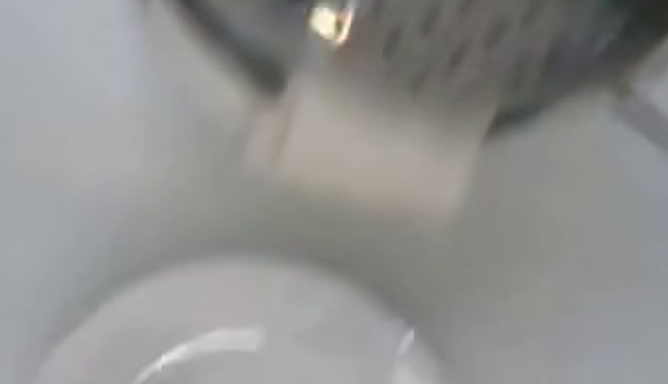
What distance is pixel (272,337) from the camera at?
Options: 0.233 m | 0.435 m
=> 0.435 m
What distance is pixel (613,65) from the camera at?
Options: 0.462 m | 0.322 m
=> 0.322 m
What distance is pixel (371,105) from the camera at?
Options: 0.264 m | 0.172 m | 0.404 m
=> 0.264 m
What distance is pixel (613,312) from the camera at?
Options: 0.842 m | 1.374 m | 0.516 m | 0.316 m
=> 0.516 m
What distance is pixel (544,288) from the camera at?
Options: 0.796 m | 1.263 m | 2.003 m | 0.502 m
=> 0.502 m
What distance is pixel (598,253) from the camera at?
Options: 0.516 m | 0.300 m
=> 0.516 m
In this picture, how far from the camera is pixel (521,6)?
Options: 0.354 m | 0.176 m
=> 0.354 m
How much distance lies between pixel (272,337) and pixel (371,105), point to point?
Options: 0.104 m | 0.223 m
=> 0.223 m
